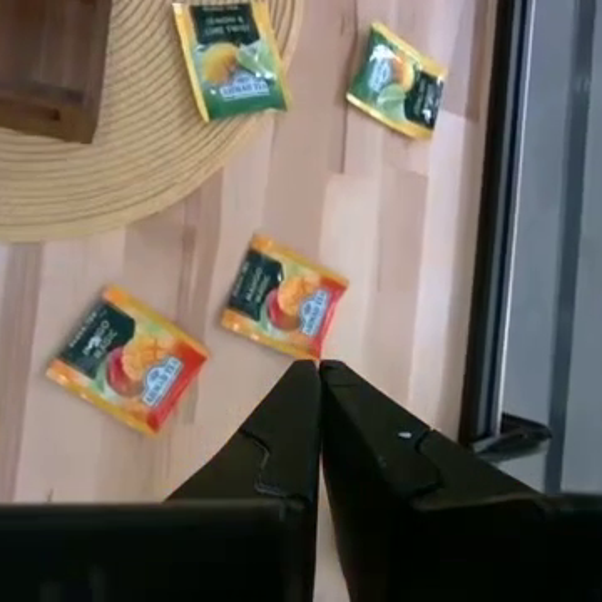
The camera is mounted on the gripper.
[request] open gripper how much for the orange-red sachet seen at column 280, row 301 (cm)? Format: JSON
[reply] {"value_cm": 7.5}
